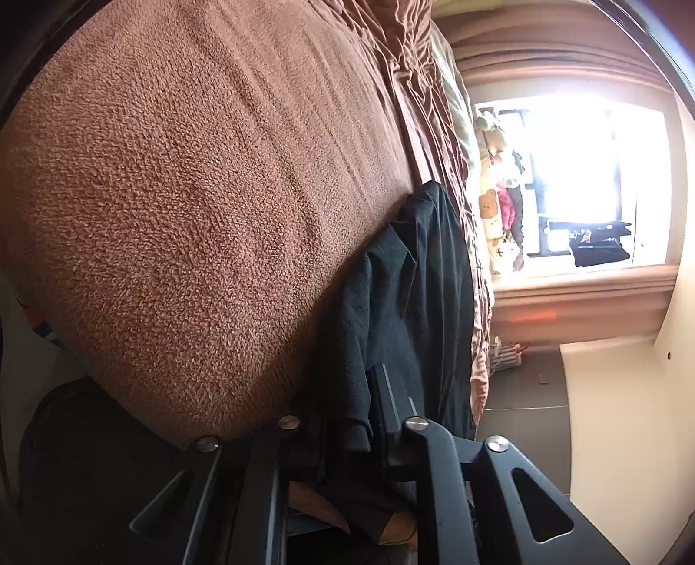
### how much farther is pixel (543, 181) compared to pixel (217, 121)
(in millimetres) Number only.
1761

### Say which is more distant from the camera: pixel (551, 462) or pixel (246, 138).
pixel (551, 462)

### how much further back is pixel (570, 232) compared to pixel (270, 180)
(in millimetres) Number only.
1575

### Compute the depth of pixel (246, 285) in camera coordinates. (in millimetres) Number only.
84

